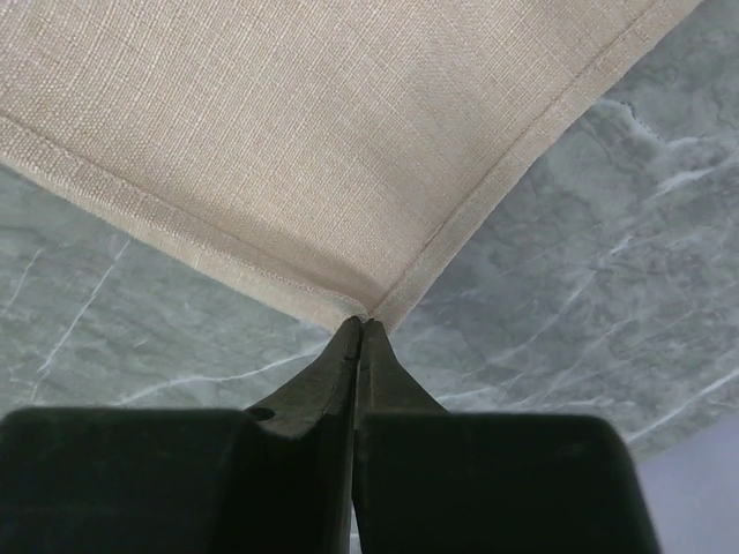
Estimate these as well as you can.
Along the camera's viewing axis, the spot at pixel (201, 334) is 7.6 in out.
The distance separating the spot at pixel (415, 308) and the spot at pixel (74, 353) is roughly 5.8 in.
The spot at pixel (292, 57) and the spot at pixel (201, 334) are 4.6 in apart.
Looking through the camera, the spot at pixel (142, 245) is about 6.5 in away.
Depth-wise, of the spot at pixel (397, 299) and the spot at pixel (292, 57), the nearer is the spot at pixel (292, 57).
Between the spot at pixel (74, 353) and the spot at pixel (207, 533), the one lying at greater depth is the spot at pixel (74, 353).
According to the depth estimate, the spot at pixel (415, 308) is 7.8 in from the camera.
